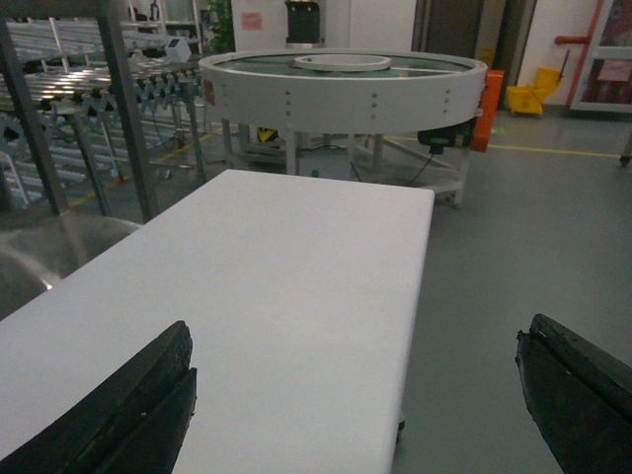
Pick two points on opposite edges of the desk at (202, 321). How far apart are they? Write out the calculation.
Real size ≈ 48.4 cm
Edge pixels: (24, 306), (411, 339)
Apparent size = √((411 - 24)² + (339 - 306)²) = 388 px
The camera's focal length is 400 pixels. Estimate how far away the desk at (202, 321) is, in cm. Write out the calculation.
Distance from the camera = focal length × real size / apparent size = 400 × 48.4 / 388 = 49.9 cm
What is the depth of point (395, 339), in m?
0.450
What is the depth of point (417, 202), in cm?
78.2
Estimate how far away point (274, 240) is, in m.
0.656
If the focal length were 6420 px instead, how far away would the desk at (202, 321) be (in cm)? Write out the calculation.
Distance from the camera = focal length × real size / apparent size = 6420 × 48.4 / 388 = 800.8 cm
